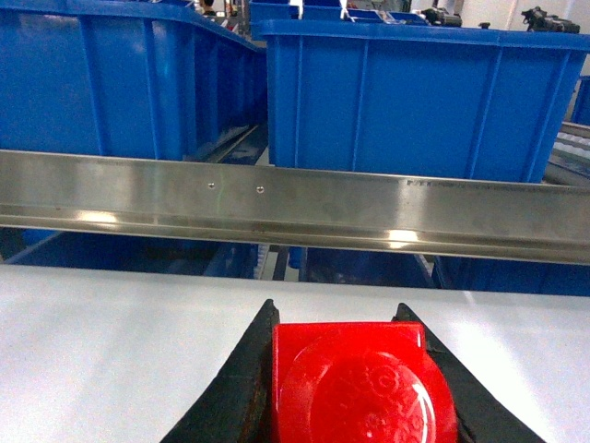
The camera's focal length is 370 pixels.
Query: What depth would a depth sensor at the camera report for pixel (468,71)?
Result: 14.9 in
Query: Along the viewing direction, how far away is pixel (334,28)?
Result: 14.1 in
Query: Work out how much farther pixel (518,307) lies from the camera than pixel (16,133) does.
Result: 3.8 in
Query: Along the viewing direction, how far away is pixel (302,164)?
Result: 16.8 in
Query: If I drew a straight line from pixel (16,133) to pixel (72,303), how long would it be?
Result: 8.4 in
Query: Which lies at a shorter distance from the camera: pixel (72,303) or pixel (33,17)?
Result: pixel (33,17)
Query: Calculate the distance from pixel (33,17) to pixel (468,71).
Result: 17.3 in
